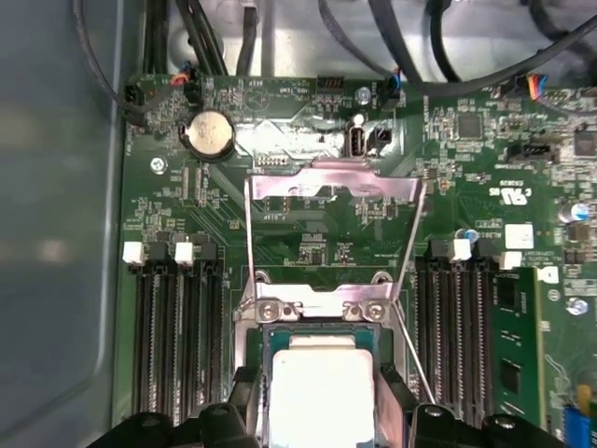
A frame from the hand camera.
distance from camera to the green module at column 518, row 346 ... 14.7 centimetres
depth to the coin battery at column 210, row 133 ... 16.6 centimetres
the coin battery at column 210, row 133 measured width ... 2.4 centimetres
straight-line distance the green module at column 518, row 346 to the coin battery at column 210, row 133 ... 15.7 centimetres
